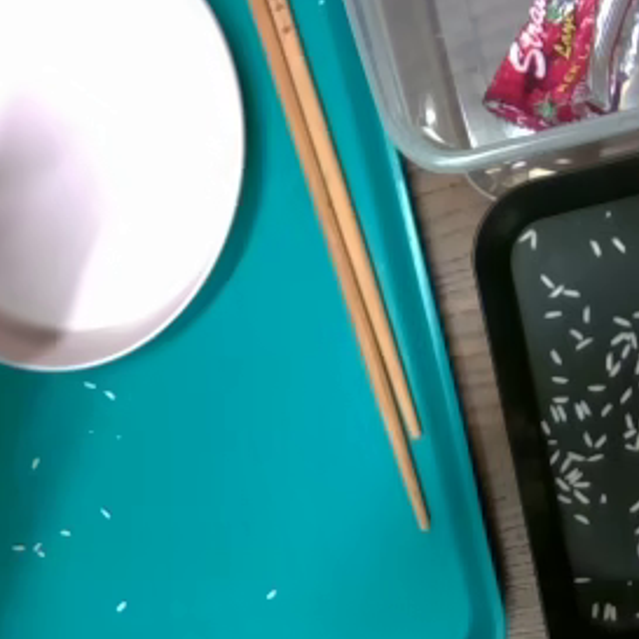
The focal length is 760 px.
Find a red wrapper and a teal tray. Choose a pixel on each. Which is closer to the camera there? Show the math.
Red wrapper: at (560, 76), depth ≈ 26.1 cm
Teal tray: at (305, 605), depth ≈ 33.5 cm
Comparison: 26.1 < 33.5
Closer: red wrapper
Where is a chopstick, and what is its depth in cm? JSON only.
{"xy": [321, 188], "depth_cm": 30.2}
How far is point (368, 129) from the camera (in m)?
0.29
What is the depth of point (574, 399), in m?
0.29
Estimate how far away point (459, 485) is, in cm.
30.3
